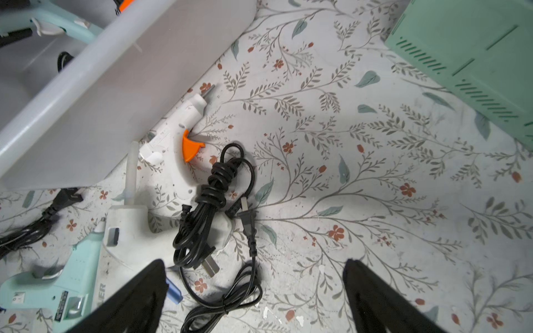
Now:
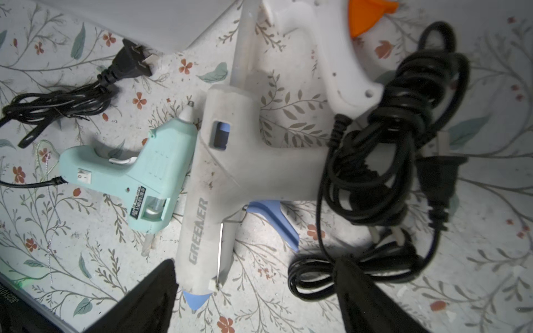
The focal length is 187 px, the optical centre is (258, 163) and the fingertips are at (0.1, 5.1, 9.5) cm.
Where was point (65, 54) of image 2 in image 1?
[18, 206]
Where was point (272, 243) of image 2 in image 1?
[173, 307]
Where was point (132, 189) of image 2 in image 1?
[57, 296]
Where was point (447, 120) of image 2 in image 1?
[251, 189]
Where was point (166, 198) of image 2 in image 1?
[85, 295]
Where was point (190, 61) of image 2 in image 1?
[107, 190]
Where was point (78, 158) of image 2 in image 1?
[15, 284]
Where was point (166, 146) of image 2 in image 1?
[83, 254]
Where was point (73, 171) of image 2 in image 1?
[10, 296]
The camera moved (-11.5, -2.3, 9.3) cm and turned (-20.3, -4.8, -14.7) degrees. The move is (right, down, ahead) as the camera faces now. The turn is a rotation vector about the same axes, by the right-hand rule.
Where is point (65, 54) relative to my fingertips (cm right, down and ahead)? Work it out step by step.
In image 1: (18, 206)
Lens distortion: small, but non-square pixels can throw off triangulation
Depth ≈ 18.9 cm
Right of the camera ≈ -19.6 cm
Down from the camera ≈ -10.3 cm
Offset = (right, down, depth) − fingertips = (-19.6, -10.3, 18.9) − (0.1, 5.1, 9.5) = (-19.7, -15.4, 9.4) cm
Would closing now pinch that exact spot? no
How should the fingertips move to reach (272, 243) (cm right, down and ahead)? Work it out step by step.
In image 1: (173, 307)
Lens distortion: small
Without the rotation = (173, 307) rotated by (20.3, 4.8, 14.7) degrees = (183, 201)
Disparity in x = 183 − 272 = -89 px
Pixels from centre = 183 − 258 = -75 px
Depth = (focal length × move right − pixels from centre × move ahead) ÷ disparity = (187 × (-11.5) − (-75) × 9.3) ÷ (-89) = (-2150.5 − (-697.5)) ÷ (-89) = -1453 ÷ (-89) = 16.3 cm
Right of the camera ≈ 1.2 cm
Down from the camera ≈ 6.5 cm
Offset = (right, down, depth) − fingertips = (1.2, 6.5, 16.3) − (0.1, 5.1, 9.5) = (1.1, 1.4, 6.8) cm
Would closing now pinch that exact spot? no
